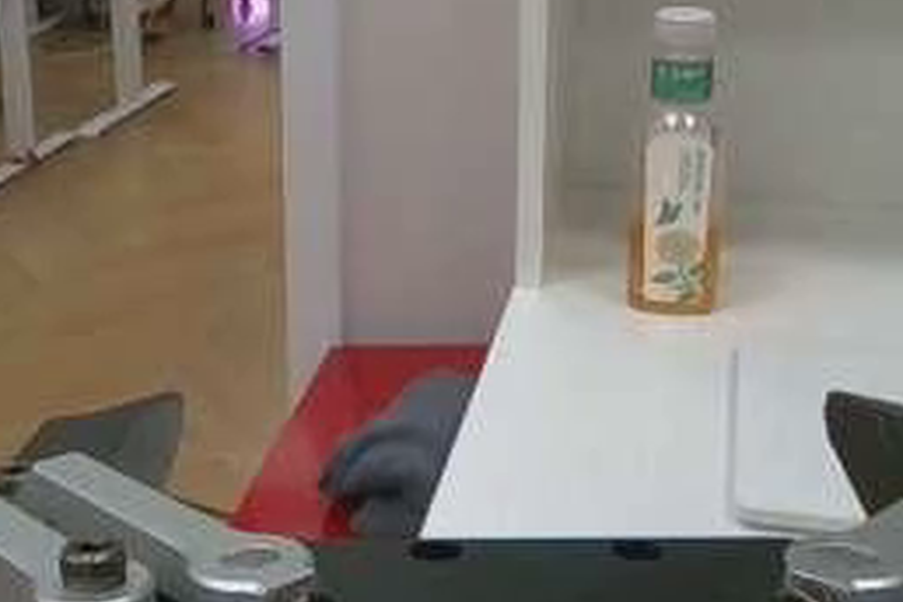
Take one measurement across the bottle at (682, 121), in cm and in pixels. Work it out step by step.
True span ~ 20.5 cm
Opposite edges: (670, 314), (689, 10)
Span in the image = sqrt((689 - 670)**2 + (314 - 10)**2) = 305 px
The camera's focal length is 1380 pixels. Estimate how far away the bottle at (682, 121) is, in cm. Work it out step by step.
Depth = focal length * true span / span in the image = 1380 * 20.5 / 305 = 92.8 cm
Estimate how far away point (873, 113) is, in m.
1.135
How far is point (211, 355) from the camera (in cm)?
257.2
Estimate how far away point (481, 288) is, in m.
1.248
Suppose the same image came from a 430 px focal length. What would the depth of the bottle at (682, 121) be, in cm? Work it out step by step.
Depth = focal length * true span / span in the image = 430 * 20.5 / 305 = 28.9 cm
